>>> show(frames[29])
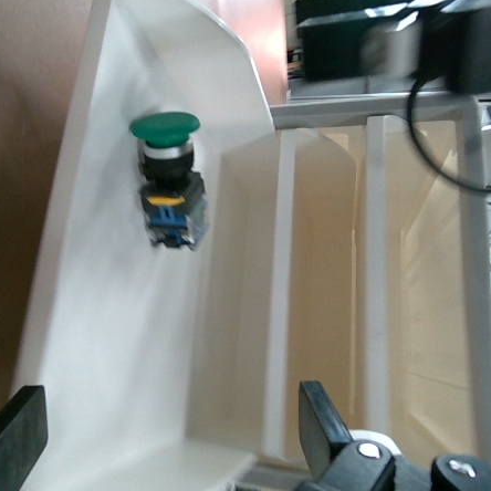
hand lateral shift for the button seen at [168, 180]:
left 1.0 cm
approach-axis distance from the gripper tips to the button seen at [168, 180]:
10.2 cm
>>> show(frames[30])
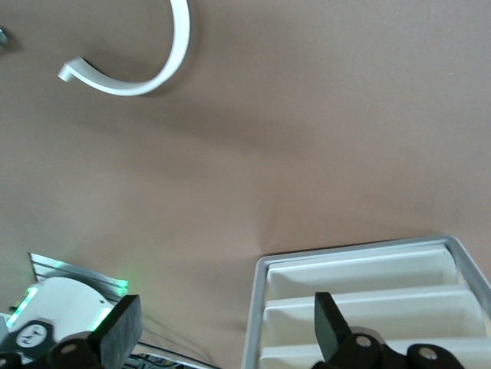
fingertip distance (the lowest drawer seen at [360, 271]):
32.7 cm
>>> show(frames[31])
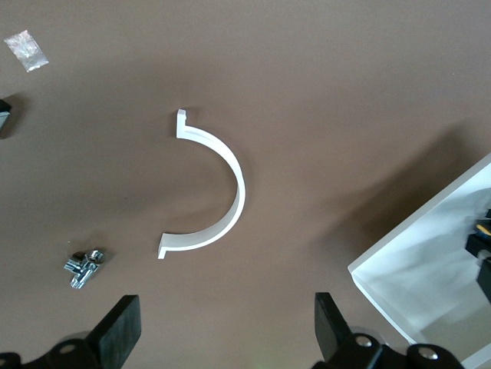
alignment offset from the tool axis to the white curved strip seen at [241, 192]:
right 0.2 cm, up 3.9 cm
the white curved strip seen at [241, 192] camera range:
36.1 cm
